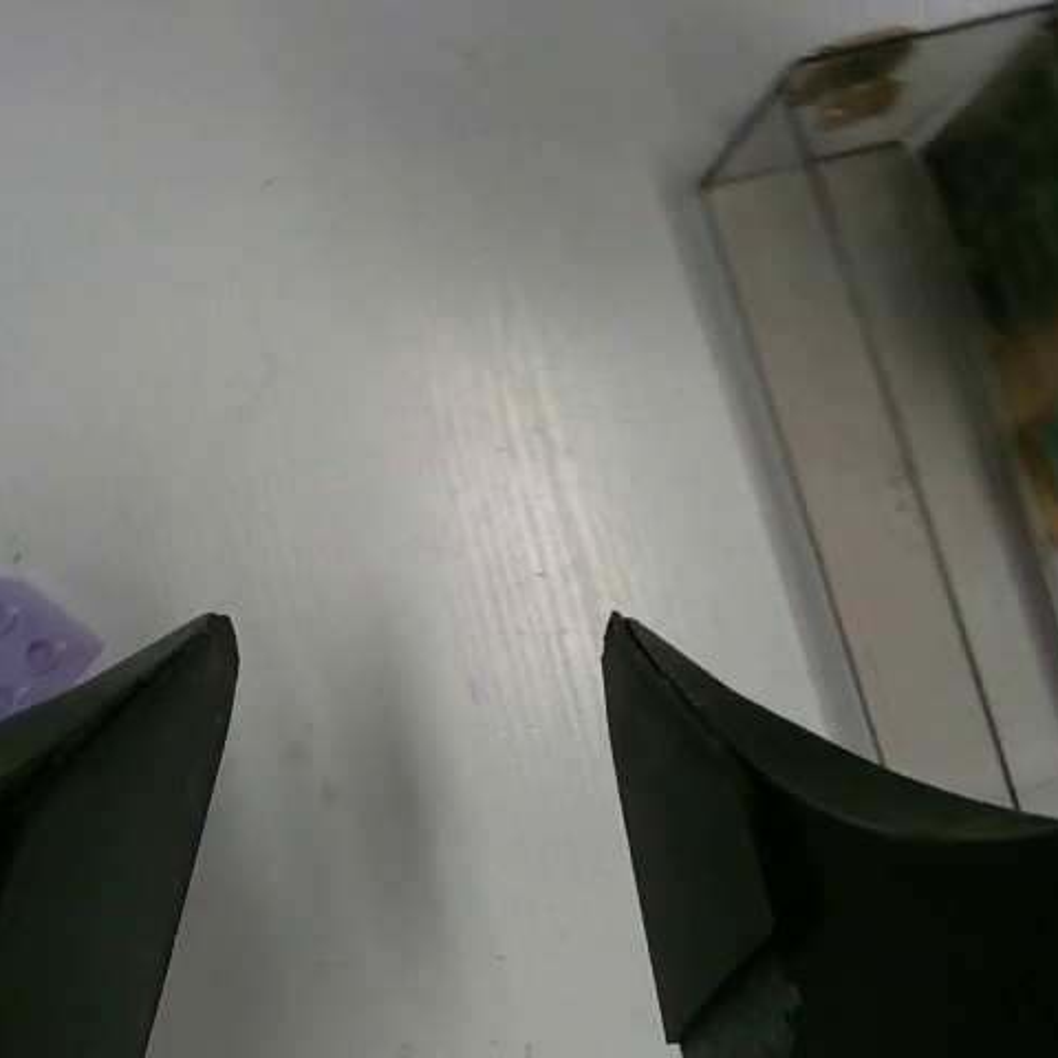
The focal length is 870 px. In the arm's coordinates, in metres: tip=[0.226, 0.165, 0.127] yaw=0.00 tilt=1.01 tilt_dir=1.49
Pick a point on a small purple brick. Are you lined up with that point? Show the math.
Small purple brick: pixel (16, 651)
Where the gripper would land if lowered vertically: (386, 638)
Error right in the picture ≈ -0.103 m
Error up in the picture ≈ -0.005 m
Picture right, in the arm's axes = (cos(yaw), sin(yaw)) = (cos(0.00), sin(0.00)) = (1.000, 0.000)
Picture up, in the arm's axes = (-sin(yaw), cos(yaw)) = (0.000, 1.000)
Move = error right · picture right + error up · picture up = -0.103 · (1.000, 0.000) + (-0.005) · (0.000, 1.000) = (-0.103, -0.005) m
Goal = tip + move = (0.226, 0.165) + (-0.103, -0.005) = (0.123, 0.160) m
Distance to move = √((-0.103)² + (-0.005)²) = 0.103 m
Lined up (within 0.02 m)? 0.103 ≥ 0.02, so no
